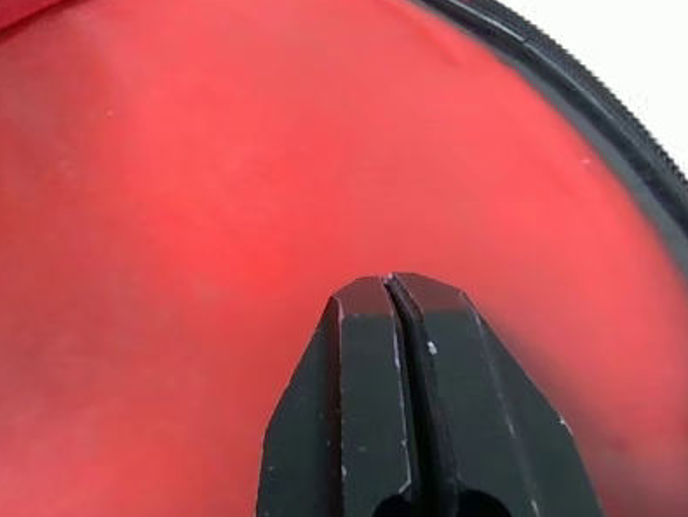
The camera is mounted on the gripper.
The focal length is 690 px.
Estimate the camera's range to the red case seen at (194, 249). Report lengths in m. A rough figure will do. 0.11 m.
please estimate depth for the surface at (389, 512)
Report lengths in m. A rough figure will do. 0.06 m.
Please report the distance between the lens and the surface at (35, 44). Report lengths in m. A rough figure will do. 0.13 m.
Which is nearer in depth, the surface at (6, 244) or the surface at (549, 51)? The surface at (6, 244).
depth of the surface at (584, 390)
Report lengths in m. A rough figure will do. 0.10 m.
